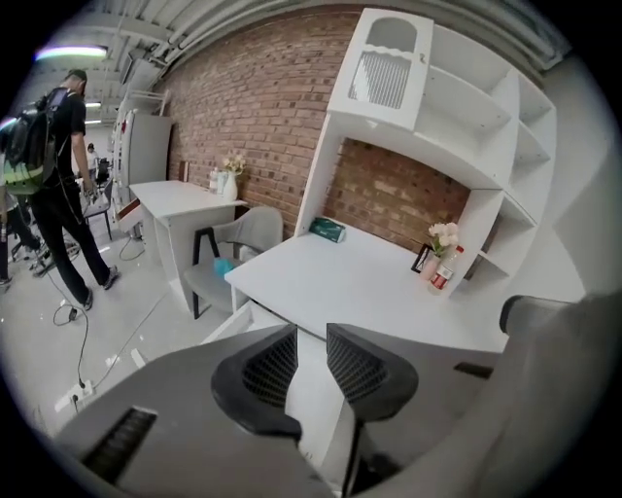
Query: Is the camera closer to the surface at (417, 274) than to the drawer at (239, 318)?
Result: no
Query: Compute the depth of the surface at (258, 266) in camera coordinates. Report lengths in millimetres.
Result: Looks like 407 millimetres.
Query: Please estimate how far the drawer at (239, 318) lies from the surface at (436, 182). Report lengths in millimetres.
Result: ~1051 millimetres
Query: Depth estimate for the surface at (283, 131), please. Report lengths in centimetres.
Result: About 79.3 centimetres.
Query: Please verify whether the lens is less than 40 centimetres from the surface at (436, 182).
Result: no
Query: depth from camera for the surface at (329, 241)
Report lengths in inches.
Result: It's 28.3 inches away.
